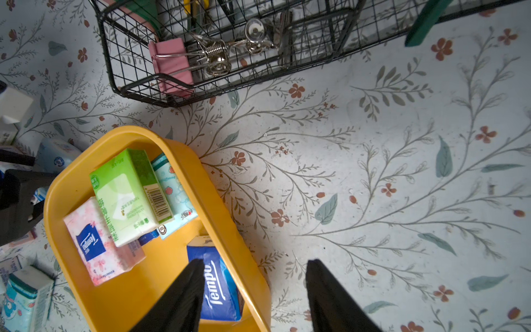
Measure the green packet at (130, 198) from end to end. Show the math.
Actual span: about 7.3 cm
Edge pixels: (113, 158), (145, 233)
Apparent span = sqrt((145 - 113)^2 + (233 - 158)^2) = 82 px
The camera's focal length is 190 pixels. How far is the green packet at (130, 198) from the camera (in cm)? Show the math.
Depth = focal length * actual span / apparent span = 190 * 7.3 / 82 = 16.9 cm
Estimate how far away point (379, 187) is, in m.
0.187
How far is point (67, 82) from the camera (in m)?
0.261
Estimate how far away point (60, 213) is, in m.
0.198
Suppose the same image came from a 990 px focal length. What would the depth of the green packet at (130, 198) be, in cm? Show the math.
Depth = focal length * actual span / apparent span = 990 * 7.3 / 82 = 88.1 cm
